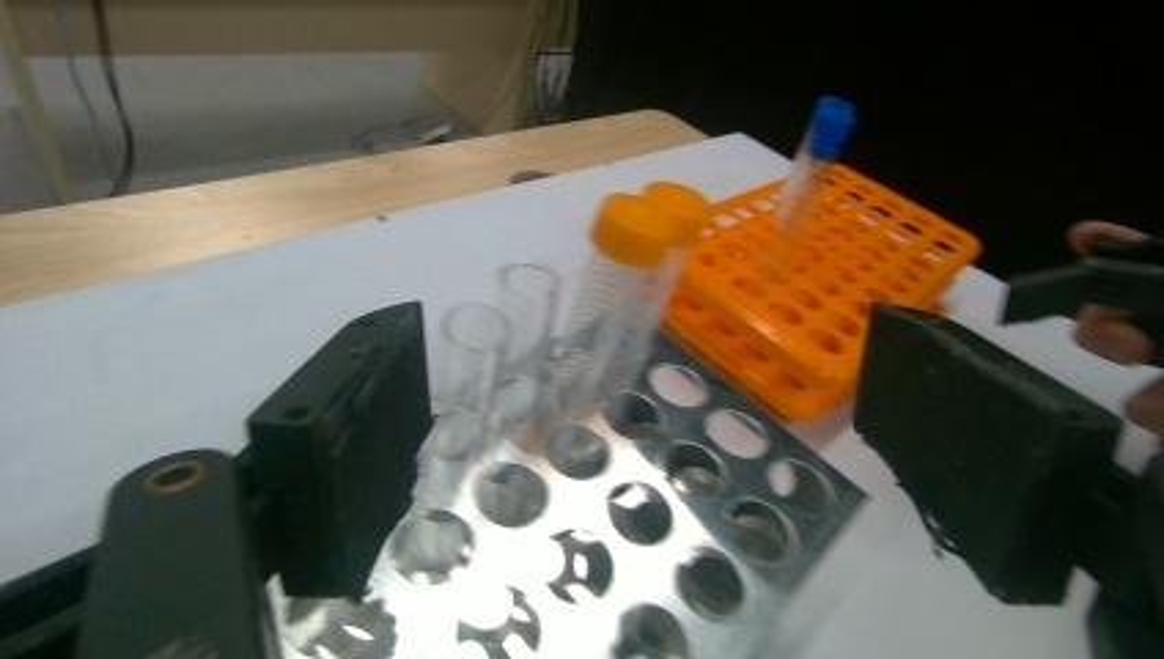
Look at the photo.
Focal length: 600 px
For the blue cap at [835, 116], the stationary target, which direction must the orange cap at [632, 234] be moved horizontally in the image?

right

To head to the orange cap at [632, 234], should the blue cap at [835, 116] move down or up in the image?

down

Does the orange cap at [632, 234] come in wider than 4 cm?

no

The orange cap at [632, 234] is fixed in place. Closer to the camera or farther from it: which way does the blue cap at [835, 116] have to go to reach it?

closer

